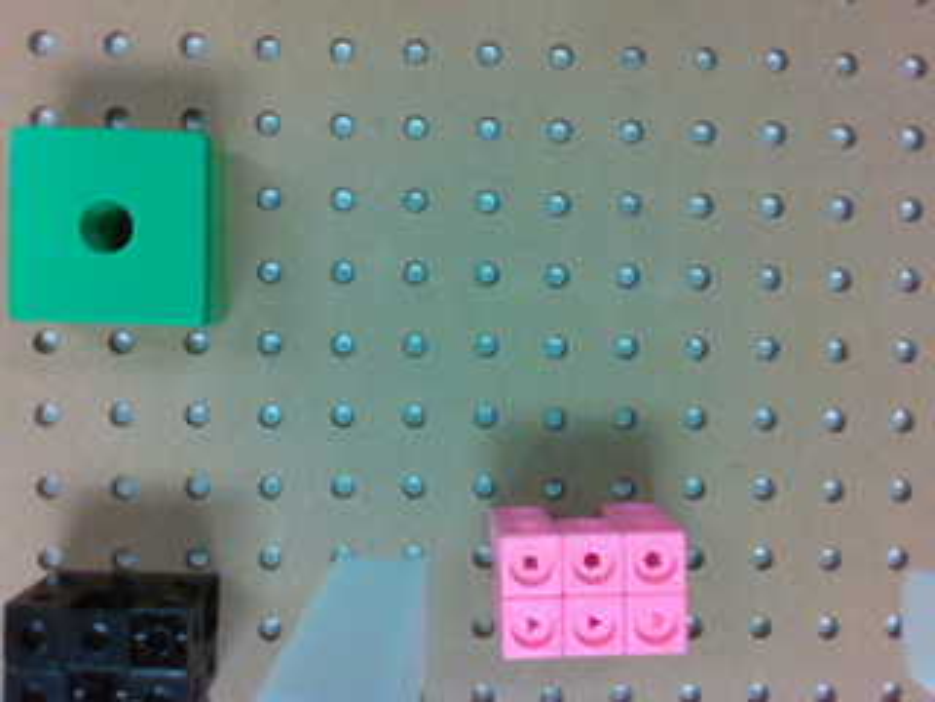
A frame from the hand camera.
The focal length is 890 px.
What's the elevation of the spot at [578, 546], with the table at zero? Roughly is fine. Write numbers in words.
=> Four centimetres.
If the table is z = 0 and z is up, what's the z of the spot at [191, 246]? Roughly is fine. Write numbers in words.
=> Three centimetres.
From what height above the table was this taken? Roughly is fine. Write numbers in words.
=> Thirty-two centimetres.
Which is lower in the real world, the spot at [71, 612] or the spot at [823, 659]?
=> The spot at [823, 659].
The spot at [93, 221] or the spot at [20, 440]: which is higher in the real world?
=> The spot at [93, 221].
